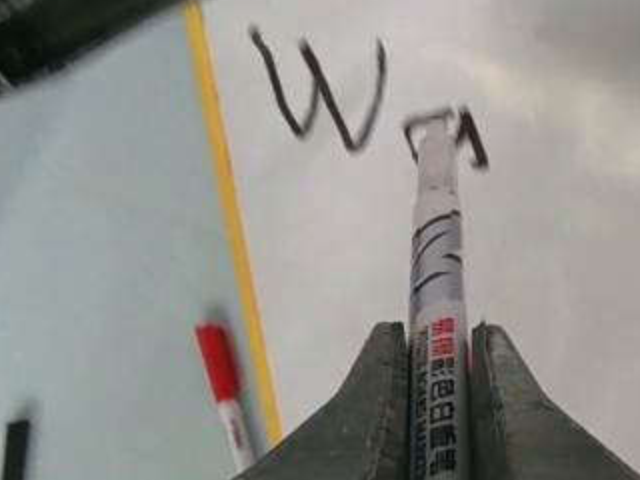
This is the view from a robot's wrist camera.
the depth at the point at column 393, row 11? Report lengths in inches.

~10 in

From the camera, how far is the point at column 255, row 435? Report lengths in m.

~0.44 m

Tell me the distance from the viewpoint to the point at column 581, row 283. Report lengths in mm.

~273 mm

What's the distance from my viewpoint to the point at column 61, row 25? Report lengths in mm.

~268 mm

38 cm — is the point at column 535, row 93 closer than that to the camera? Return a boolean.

true

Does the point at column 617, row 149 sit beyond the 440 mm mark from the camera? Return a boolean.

false

